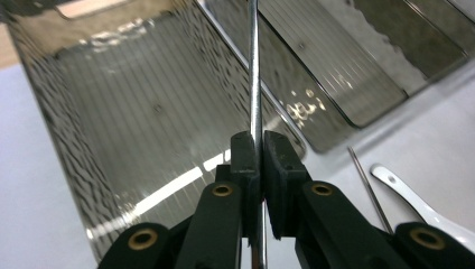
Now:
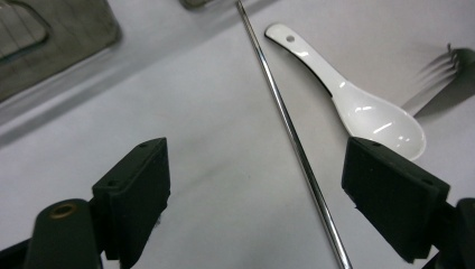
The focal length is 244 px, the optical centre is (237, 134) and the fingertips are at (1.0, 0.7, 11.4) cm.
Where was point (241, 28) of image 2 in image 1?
[353, 167]
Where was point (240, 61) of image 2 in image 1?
[356, 192]
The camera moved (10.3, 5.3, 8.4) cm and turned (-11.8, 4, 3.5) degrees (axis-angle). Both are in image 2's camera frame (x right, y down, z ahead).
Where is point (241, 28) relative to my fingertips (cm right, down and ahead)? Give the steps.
Same point in image 1: (353, 167)
Lens distortion: small
Without the rotation = (353, 167) rotated by (11.8, -4, -3.5) degrees = (333, 110)
Shift in x = 333 - 241 = 92 px
Pixels from centre = 333 - 237 = 96 px
Depth = (focal length × move right - pixels from centre × move ahead) / shift = (244 × 10.3 - 96 × 8.4) / 92 = (2513.2 - 806.4) / 92 = 1706.8 / 92 = 18.6 cm
Right of the camera = (x - centre x) × depth / focal length = (241 - 237) × 18.6 / 244 = 0.3 cm
Down from the camera = (y - centre y) × depth / focal length = (28 - 134) × 18.6 / 244 = -8.1 cm
From the fingertips = (right, down, depth) - fingertips = (0.3, -8.1, 18.6) - (1.0, 0.7, 11.4) = (-0.7, -8.8, 7.2) cm
Would the fingertips close on that exact spot? no
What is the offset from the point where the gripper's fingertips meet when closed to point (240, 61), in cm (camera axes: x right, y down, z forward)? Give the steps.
Same point in image 1: (356, 192)
Lens distortion: small
Without the rotation = (356, 192) rotated by (11.8, -4, -3.5) degrees = (335, 133)
Shift in x = 335 - 240 = 95 px
Pixels from centre = 335 - 237 = 98 px
Depth = (focal length × move right - pixels from centre × move ahead) / shift = (244 × 10.3 - 98 × 8.4) / 95 = (2513.2 - 823.2) / 95 = 1690 / 95 = 17.8 cm
Right of the camera = (x - centre x) × depth / focal length = (240 - 237) × 17.8 / 244 = 0.2 cm
Down from the camera = (y - centre y) × depth / focal length = (61 - 134) × 17.8 / 244 = -5.3 cm
From the fingertips = (right, down, depth) - fingertips = (0.2, -5.3, 17.8) - (1.0, 0.7, 11.4) = (-0.8, -6.0, 6.4) cm
Would the fingertips close on that exact spot? no
